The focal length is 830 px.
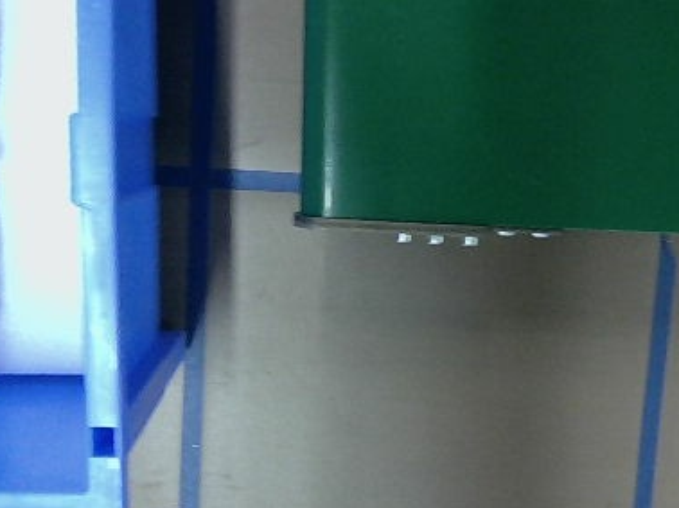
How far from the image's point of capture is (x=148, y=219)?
0.388m

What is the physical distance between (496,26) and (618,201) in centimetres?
9.1

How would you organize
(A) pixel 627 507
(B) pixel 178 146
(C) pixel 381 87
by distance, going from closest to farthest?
1. (C) pixel 381 87
2. (B) pixel 178 146
3. (A) pixel 627 507

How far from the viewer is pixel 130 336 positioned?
346 mm

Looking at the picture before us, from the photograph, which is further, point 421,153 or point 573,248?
point 573,248

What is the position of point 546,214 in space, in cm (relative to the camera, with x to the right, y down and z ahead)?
(8.8, -1.7, 35.1)

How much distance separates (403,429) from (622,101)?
20.1 centimetres

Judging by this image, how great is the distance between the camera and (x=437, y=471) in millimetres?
442

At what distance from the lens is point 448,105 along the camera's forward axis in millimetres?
345

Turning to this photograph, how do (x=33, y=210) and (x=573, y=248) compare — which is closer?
(x=33, y=210)

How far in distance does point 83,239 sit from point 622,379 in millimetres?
291

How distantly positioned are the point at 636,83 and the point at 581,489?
8.76 inches

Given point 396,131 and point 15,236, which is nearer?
point 396,131

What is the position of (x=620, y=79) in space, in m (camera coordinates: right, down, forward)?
(0.119, -0.074, 0.346)

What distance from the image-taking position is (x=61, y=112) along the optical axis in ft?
1.237

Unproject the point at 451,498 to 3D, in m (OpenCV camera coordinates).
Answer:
(0.060, 0.130, 0.444)

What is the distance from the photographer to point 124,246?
1.110 ft

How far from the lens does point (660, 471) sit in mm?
444

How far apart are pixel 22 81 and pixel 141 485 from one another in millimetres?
210

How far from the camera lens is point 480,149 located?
1.139ft

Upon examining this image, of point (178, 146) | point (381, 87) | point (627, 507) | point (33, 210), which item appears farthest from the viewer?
point (627, 507)

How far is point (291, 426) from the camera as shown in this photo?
17.20 inches

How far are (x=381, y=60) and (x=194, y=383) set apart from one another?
194 mm
